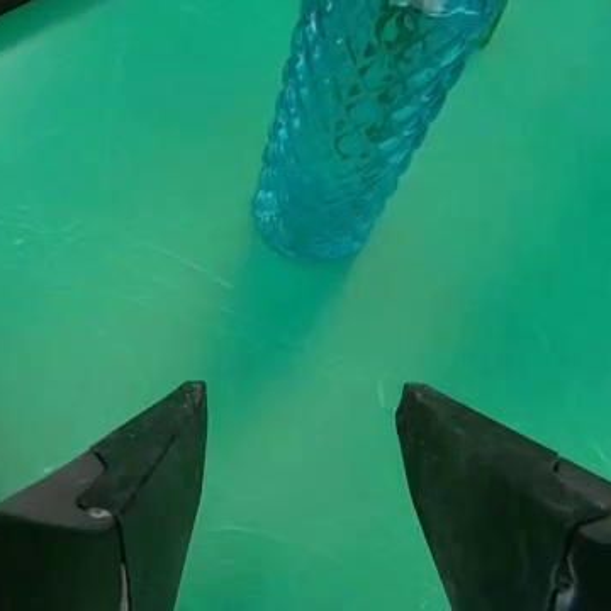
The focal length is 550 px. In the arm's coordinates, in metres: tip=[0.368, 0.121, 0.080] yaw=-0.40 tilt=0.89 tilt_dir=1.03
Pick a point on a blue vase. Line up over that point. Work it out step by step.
Blue vase: at (370, 119)
Spot straight below the gripper: (229, 496)
Gap right in the picture ≈ 0.031 m
Gap up in the picture ≈ 0.094 m
Picture right, in the arm's axes = (cos(yaw), sin(yaw)) = (cos(-0.40), sin(-0.40)) = (0.921, -0.389)
Picture up, in the arm's axes = (-sin(yaw), cos(yaw)) = (0.389, 0.921)
Move = gap right · picture right + gap up · picture up = 0.031 · (0.921, -0.389) + 0.094 · (0.389, 0.921) = (0.065, 0.075) m
New position = tip + move = (0.368, 0.121) + (0.065, 0.075) = (0.433, 0.196) m
Distance to move = √(0.065² + 0.075²) = 0.099 m
Already lined up (within 0.02 m)? 0.099 ≥ 0.02, so no
